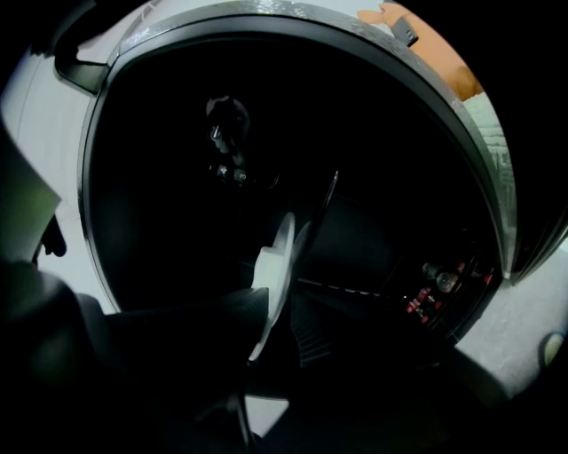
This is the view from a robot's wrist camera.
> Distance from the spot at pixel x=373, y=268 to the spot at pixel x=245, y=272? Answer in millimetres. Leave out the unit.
375
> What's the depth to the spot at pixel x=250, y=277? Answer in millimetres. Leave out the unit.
353
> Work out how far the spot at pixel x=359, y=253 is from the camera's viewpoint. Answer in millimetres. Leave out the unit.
337
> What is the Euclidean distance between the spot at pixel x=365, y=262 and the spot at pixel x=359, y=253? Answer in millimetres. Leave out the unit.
38
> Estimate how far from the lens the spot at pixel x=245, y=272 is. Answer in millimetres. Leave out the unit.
358
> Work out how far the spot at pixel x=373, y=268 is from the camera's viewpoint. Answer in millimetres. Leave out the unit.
347
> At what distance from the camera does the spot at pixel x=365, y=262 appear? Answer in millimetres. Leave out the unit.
344
